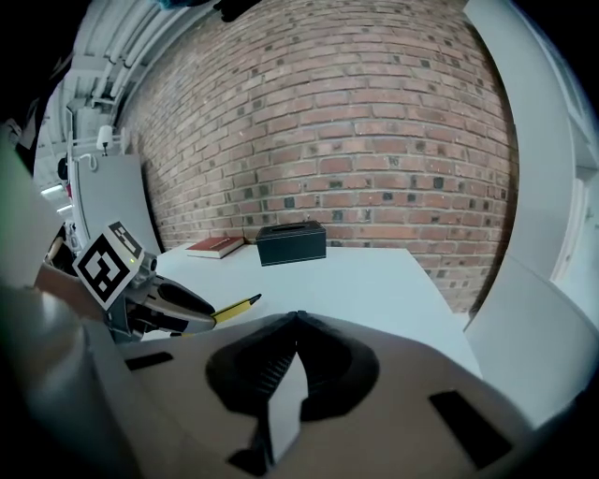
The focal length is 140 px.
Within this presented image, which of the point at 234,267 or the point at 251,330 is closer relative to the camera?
the point at 251,330

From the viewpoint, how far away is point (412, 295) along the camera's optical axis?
23.1 cm

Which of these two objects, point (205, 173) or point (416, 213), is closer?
point (416, 213)

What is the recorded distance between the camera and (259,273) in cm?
38.5

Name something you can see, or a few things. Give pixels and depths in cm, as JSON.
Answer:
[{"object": "black box", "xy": [290, 242], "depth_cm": 39.6}, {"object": "knife", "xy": [236, 307], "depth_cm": 19.0}, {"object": "red book", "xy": [214, 246], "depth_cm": 54.1}]

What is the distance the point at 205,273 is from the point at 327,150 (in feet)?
1.867

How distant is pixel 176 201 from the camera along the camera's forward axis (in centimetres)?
69.3

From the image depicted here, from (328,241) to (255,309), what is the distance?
0.354m

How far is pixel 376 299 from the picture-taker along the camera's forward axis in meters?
0.243

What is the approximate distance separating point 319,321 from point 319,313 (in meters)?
0.162

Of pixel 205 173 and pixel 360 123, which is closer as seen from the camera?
pixel 360 123

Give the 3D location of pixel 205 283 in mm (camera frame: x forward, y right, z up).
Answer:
(357, -275, -124)

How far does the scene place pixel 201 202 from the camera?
635 millimetres

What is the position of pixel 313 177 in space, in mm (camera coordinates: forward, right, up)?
(458, 45, 216)

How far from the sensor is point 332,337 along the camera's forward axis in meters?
0.070

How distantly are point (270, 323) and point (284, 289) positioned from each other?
22.9cm

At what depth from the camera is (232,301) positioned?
0.283 metres

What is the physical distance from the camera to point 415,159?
339 millimetres
